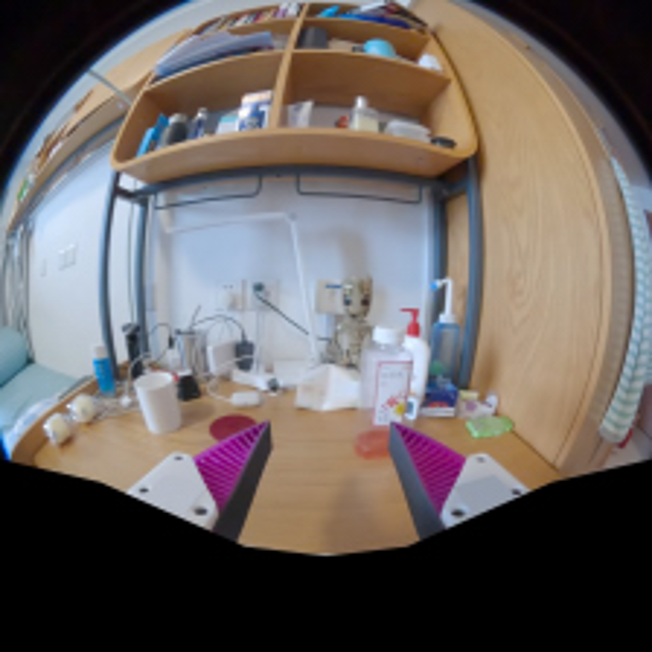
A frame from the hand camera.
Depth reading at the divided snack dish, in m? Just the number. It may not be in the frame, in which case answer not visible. not visible
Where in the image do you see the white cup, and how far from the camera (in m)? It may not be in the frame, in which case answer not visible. (158, 403), 0.325 meters
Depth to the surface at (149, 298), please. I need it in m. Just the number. 0.615
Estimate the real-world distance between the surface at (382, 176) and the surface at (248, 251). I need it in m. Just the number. 0.380
